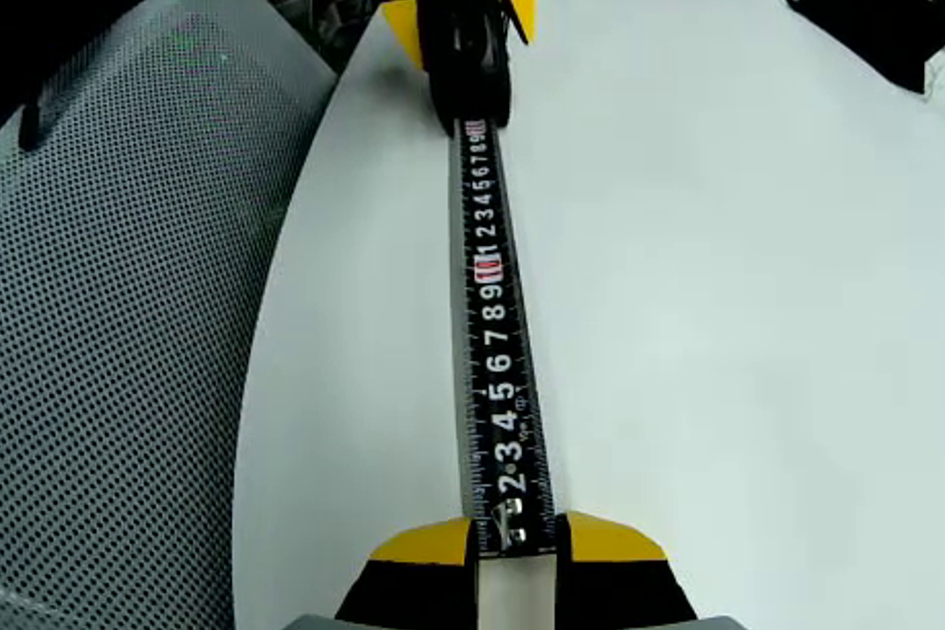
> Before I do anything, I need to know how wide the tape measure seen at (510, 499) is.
Somewhere near 2.4 cm.
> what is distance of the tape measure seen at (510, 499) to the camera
The camera is 11.4 cm from the tape measure seen at (510, 499).
